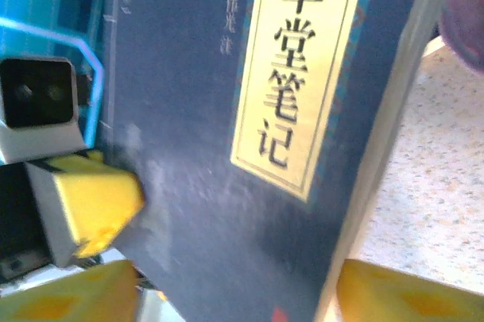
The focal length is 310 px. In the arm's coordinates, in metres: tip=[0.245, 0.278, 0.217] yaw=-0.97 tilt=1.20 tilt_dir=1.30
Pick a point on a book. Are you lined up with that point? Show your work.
Book: pixel (258, 81)
Spot straight below the gripper: (265, 274)
Offset right in the picture ≈ 0.025 m, after correcting for the viewing angle (in raw pixels, the point is left of the landing spot)
Offset up in the picture ≈ 0.051 m
Picture right, in the arm's axes = (cos(yaw), sin(yaw)) = (cos(-0.97), sin(-0.97)) = (0.565, -0.825)
Picture up, in the arm's axes = (-sin(yaw), cos(yaw)) = (0.825, 0.565)
Move = offset right × picture right + offset up × picture up = 0.025 × (0.565, -0.825) + 0.051 × (0.825, 0.565) = (0.056, 0.008) m
Target = tip + move = (0.245, 0.278) + (0.056, 0.008) = (0.301, 0.286) m
Distance to move = √(0.056² + 0.008²) = 0.057 m
Lined up (within 0.02 m)? 0.057 ≥ 0.02, so no
